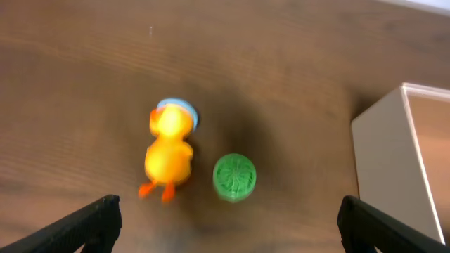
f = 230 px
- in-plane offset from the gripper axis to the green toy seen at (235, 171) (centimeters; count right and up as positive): [1, -9]
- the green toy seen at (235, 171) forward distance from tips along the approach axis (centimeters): 15
